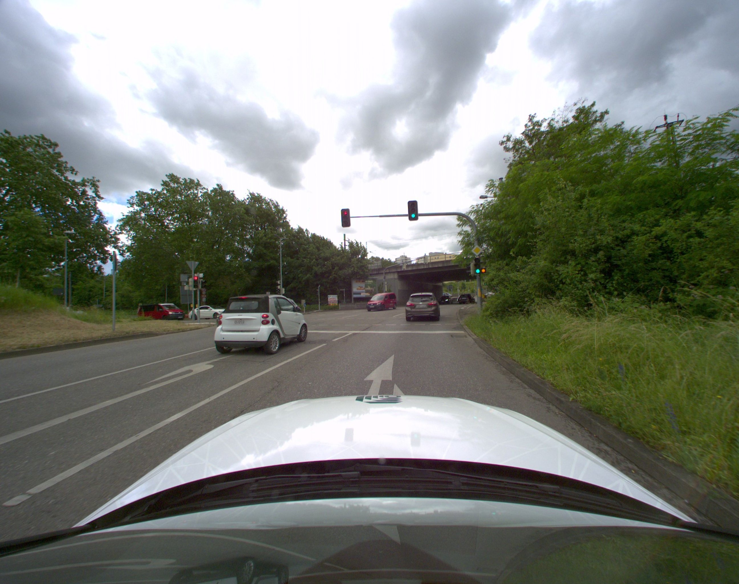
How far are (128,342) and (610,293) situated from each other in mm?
14784

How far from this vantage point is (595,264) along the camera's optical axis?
7.78 metres

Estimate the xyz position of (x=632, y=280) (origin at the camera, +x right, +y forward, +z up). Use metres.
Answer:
(7.02, 7.54, 0.26)

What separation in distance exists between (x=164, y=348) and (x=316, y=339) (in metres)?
4.36

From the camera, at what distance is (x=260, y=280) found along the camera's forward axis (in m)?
44.3

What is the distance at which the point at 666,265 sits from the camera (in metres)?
7.31

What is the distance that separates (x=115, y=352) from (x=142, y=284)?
4315 centimetres

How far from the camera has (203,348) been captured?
26.5 ft

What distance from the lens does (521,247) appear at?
38.3ft

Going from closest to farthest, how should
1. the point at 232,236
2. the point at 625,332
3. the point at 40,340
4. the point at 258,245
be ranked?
the point at 625,332 → the point at 40,340 → the point at 232,236 → the point at 258,245

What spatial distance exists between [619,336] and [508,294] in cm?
549

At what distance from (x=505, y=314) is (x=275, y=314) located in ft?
24.7

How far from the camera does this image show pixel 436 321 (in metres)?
13.8

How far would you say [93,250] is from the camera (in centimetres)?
2841

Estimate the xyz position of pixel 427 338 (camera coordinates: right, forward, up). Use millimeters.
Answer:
(1718, 8925, -1529)

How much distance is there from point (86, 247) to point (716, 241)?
4217 centimetres

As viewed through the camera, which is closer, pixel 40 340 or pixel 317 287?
pixel 40 340

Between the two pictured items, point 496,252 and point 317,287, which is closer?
point 496,252

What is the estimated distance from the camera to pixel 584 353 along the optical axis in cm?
426

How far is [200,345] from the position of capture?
8.56 metres

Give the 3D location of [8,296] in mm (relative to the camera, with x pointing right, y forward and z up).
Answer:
(-13865, 10460, -248)

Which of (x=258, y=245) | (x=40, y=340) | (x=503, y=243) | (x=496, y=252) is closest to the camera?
(x=40, y=340)

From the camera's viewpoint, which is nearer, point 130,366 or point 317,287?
point 130,366
